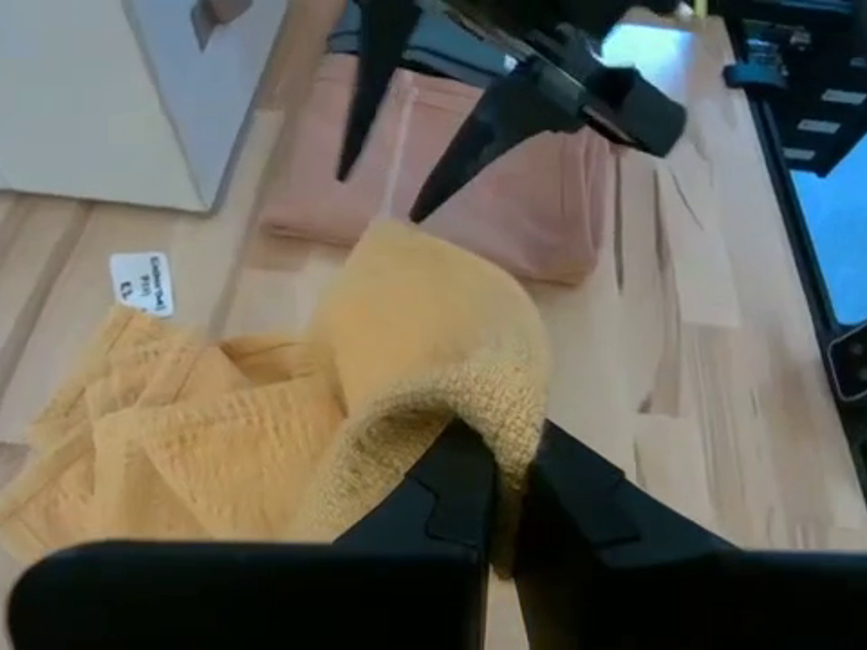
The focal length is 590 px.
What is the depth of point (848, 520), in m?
0.342
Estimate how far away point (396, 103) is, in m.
0.463
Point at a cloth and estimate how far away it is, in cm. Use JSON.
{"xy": [241, 439], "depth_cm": 29.0}
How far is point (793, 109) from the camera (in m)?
0.589
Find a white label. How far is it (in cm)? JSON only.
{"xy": [139, 269], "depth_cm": 39.6}
